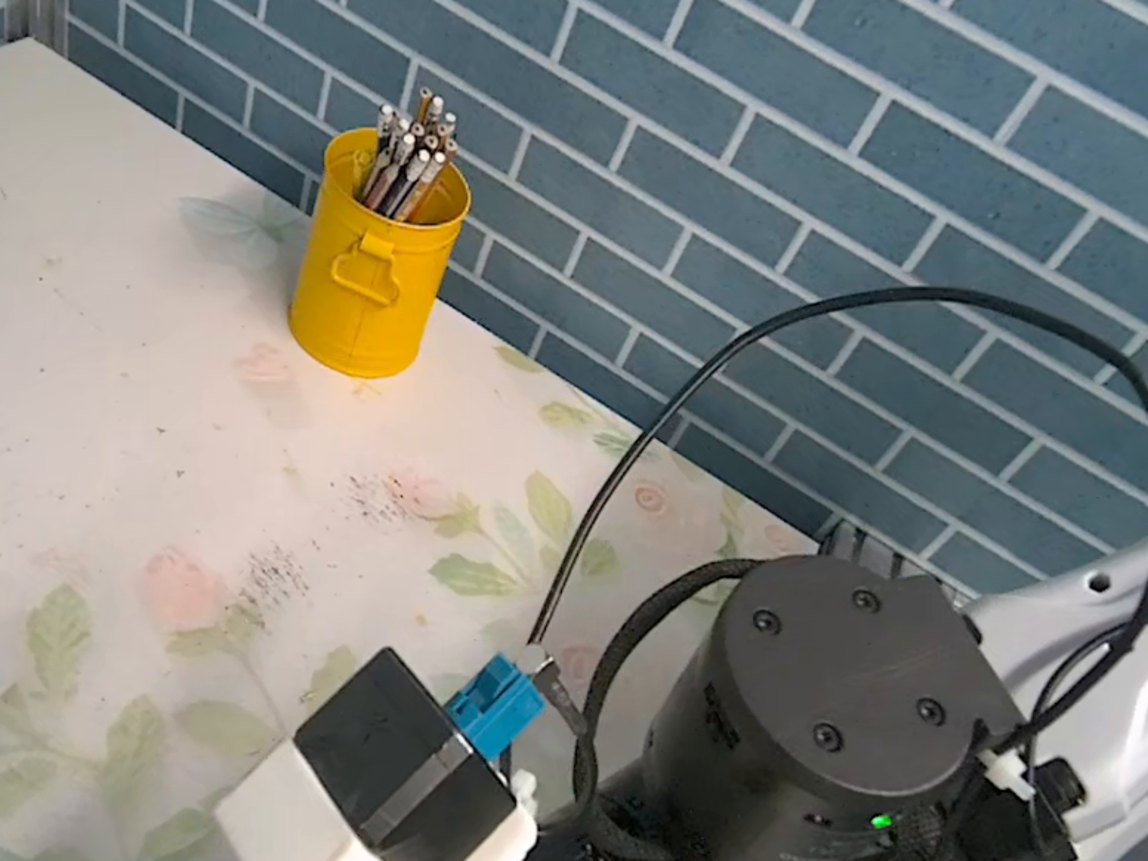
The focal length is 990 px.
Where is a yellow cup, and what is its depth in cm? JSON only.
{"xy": [369, 283], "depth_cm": 60.1}
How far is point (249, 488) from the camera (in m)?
0.562
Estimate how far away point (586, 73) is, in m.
0.634
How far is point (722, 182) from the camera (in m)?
0.629
